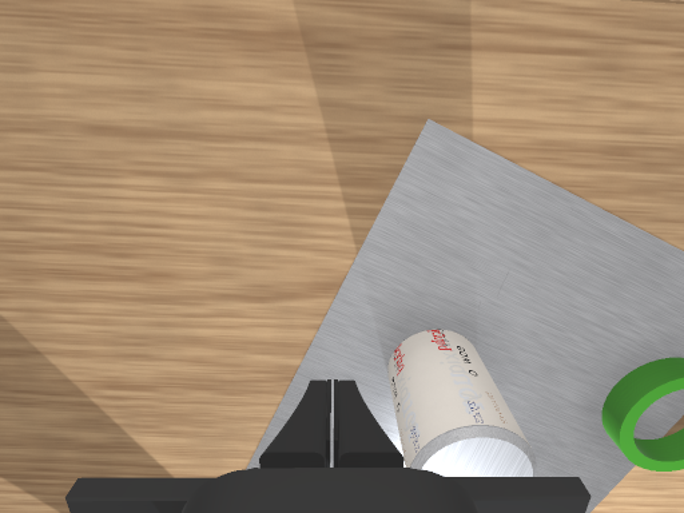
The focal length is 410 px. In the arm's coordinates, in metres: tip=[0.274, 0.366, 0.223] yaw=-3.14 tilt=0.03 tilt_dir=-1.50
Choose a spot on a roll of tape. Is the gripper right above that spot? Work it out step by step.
Roll of tape: pixel (633, 402)
Going straight down, the gripper lands at: (334, 242)
Offset right in the picture ≈ 0.239 m
Offset up in the picture ≈ -0.123 m
Picture right, in the arm's axes = (cos(yaw), sin(yaw)) = (cos(-3.14), sin(-3.14)) = (-1.000, -0.002)
Picture up, in the arm's axes = (-sin(yaw), cos(yaw)) = (0.002, -1.000)
Move = offset right × picture right + offset up × picture up = 0.239 × (-1.000, -0.002) + (-0.123) × (0.002, -1.000) = (-0.239, 0.123) m
Goal = tip + move = (0.274, 0.366) + (-0.239, 0.123) = (0.035, 0.489) m
Distance to move = √((-0.239)² + 0.123²) = 0.269 m
Lined up (within 0.02 m)? 0.269 ≥ 0.02, so no
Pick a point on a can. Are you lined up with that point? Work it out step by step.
Can: pixel (453, 410)
Going straight down, the gripper lands at: (334, 242)
Offset right in the picture ≈ 0.070 m
Offset up in the picture ≈ -0.070 m
Picture right, in the arm's axes = (cos(yaw), sin(yaw)) = (cos(-3.14), sin(-3.14)) = (-1.000, -0.002)
Picture up, in the arm's axes = (-sin(yaw), cos(yaw)) = (0.002, -1.000)
Move = offset right × picture right + offset up × picture up = 0.070 × (-1.000, -0.002) + (-0.070) × (0.002, -1.000) = (-0.070, 0.070) m
Goal = tip + move = (0.274, 0.366) + (-0.070, 0.070) = (0.204, 0.436) m
Distance to move = √((-0.070)² + 0.070²) = 0.099 m
Lined up (within 0.02 m)? 0.099 ≥ 0.02, so no
